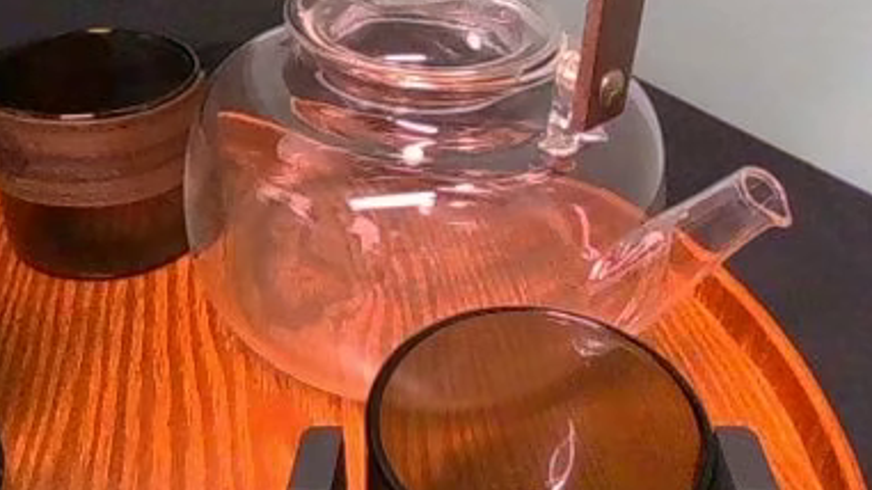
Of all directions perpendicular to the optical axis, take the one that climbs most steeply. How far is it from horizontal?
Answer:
55 degrees
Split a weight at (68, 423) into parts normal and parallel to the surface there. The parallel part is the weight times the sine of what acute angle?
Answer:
1 degree
